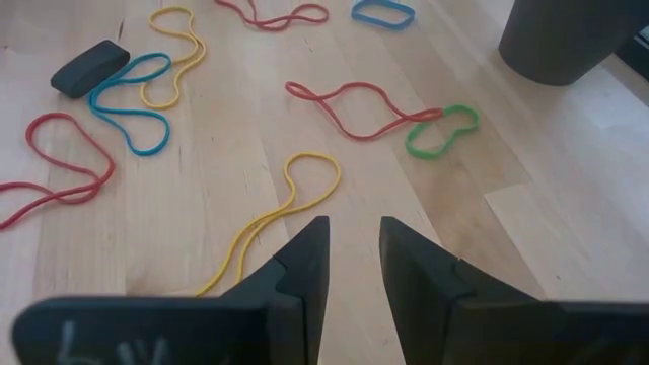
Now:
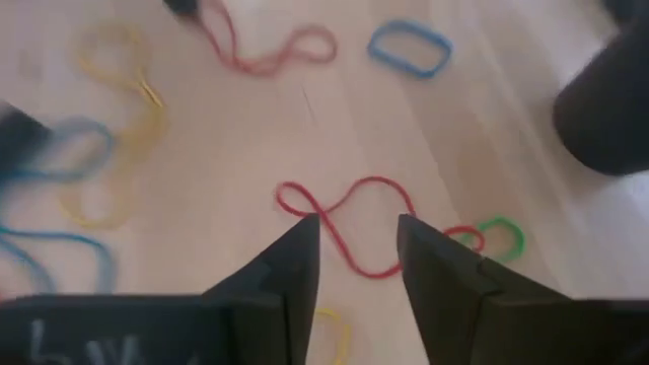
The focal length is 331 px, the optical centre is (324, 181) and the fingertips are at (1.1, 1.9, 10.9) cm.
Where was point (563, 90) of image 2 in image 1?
[503, 33]
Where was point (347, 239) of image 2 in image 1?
[339, 116]
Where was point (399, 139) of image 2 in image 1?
[377, 63]
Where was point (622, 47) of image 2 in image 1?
out of view
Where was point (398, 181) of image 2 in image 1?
[377, 85]
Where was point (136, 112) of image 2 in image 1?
[188, 49]
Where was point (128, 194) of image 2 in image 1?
[180, 91]
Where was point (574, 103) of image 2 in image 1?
[509, 34]
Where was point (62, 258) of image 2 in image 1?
[136, 124]
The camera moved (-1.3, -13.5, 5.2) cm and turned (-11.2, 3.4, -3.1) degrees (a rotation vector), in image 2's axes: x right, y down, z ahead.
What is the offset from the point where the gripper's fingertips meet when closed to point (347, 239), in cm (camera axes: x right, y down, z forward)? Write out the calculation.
Match in image 1: (339, 116)
Lens distortion: small
Without the rotation = (339, 116) rotated by (11.2, -3.4, 3.1) degrees = (325, 46)
Parallax in y = 46 - 239 = -193 px
Pixels from centre = 46 - 181 = -135 px
Depth = (focal length · move down - pixels from centre · move ahead) / parallax = (331 · (-13.5) - (-135) · 5.2) / (-193) = (-4468.5 - (-702)) / (-193) = -3766.5 / (-193) = 19.5 cm
Right of the camera = (x - centre x) · depth / focal length = (347 - 324) · 19.5 / 331 = 1.4 cm
Down from the camera = (y - centre y) · depth / focal length = (239 - 181) · 19.5 / 331 = 3.4 cm
From the fingertips = (right, down, depth) - fingertips = (1.4, 3.4, 19.5) - (1.1, 1.9, 10.9) = (0.3, 1.5, 8.6) cm
Between the fingers? no
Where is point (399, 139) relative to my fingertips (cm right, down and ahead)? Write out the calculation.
Match in image 1: (377, 63)
Lens distortion: small
Without the rotation = (377, 63) rotated by (11.2, -3.4, 3.1) degrees = (370, -12)
Parallax in y = -12 - 139 = -151 px
Pixels from centre = -12 - 181 = -193 px
Depth = (focal length · move down - pixels from centre · move ahead) / parallax = (331 · (-13.5) - (-193) · 5.2) / (-151) = (-4468.5 - (-1003.6)) / (-151) = -3464.9 / (-151) = 22.9 cm
Right of the camera = (x - centre x) · depth / focal length = (399 - 324) · 22.9 / 331 = 5.2 cm
Down from the camera = (y - centre y) · depth / focal length = (139 - 181) · 22.9 / 331 = -2.9 cm
From the fingertips = (right, down, depth) - fingertips = (5.2, -2.9, 22.9) - (1.1, 1.9, 10.9) = (4.1, -4.8, 12.0) cm
Between the fingers? no
